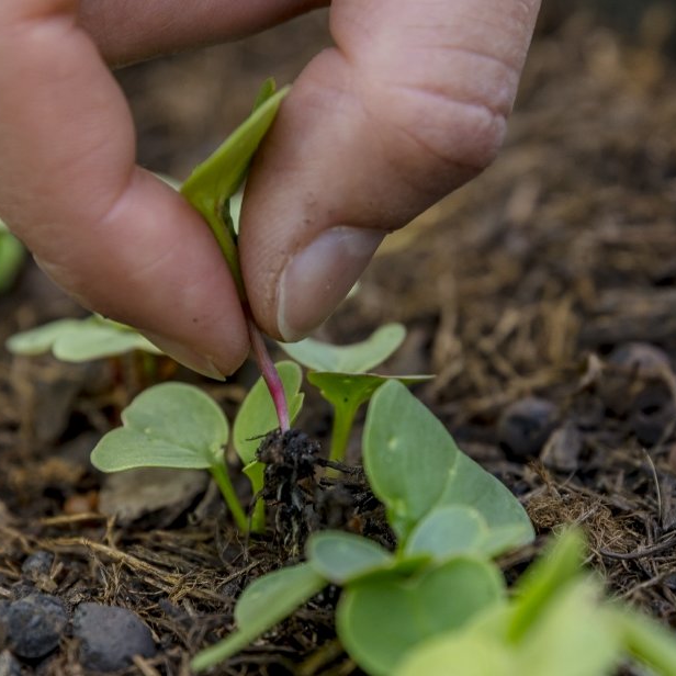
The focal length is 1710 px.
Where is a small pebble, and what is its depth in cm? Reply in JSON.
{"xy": [21, 626], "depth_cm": 17.7}
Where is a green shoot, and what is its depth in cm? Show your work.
Position in the image: (222, 215)
Edge pixels: (263, 86), (283, 429)
Span in pixels = sqrt((283 - 263)^2 + (429 - 86)^2) = 344 px
Real span: about 3.6 cm
Distance = focal length * real span / span in pixels = 1710 * 3.6 / 344 = 17.9 cm
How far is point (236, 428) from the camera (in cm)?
19.3
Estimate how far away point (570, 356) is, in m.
0.240
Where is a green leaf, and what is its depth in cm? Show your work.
Position in the image: (432, 472)
Edge pixels: (368, 418), (520, 544)
Span in pixels = sqrt((520 - 368)^2 + (544 - 418)^2) = 197 px
Real span: about 2.0 cm
Distance = focal length * real span / span in pixels = 1710 * 2.0 / 197 = 17.4 cm
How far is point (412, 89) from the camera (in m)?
0.172
